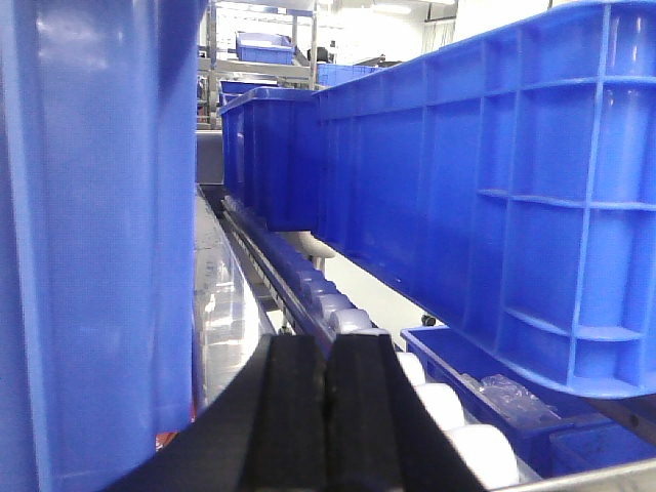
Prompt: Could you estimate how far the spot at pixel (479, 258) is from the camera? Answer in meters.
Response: Approx. 0.283 meters.

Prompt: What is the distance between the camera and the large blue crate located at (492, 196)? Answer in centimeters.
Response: Approx. 26.9 centimeters.

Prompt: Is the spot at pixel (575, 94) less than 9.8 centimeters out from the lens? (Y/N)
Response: N.

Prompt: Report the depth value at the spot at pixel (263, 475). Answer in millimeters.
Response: Approx. 68 millimeters.

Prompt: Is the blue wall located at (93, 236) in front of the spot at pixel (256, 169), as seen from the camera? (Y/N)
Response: Y.

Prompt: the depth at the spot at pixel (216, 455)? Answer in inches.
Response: Approx. 2.7 inches.

